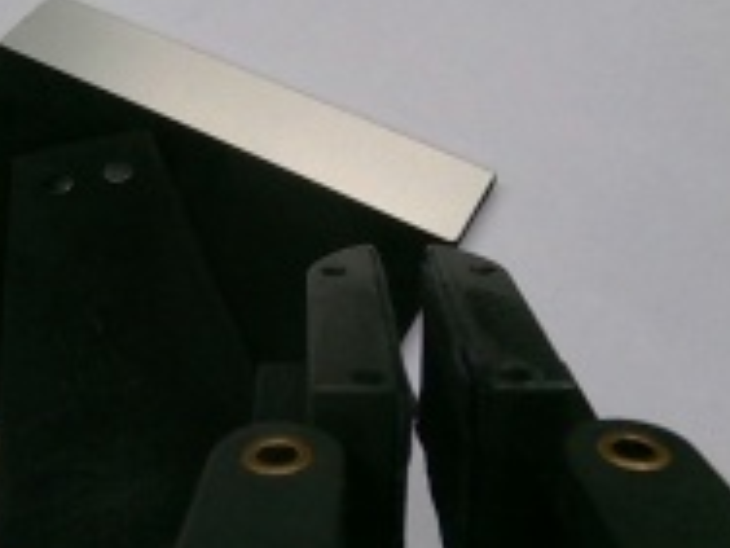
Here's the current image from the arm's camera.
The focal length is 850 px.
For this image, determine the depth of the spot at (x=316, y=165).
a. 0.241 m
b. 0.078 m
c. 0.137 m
a. 0.241 m
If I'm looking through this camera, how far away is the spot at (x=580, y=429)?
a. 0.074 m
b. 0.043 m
a. 0.074 m
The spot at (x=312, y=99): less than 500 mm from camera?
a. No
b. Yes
b. Yes
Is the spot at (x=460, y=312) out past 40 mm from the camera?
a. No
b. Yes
b. Yes
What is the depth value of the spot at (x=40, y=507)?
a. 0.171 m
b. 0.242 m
a. 0.171 m
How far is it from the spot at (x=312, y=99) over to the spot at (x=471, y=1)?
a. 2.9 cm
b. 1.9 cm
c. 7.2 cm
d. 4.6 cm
c. 7.2 cm
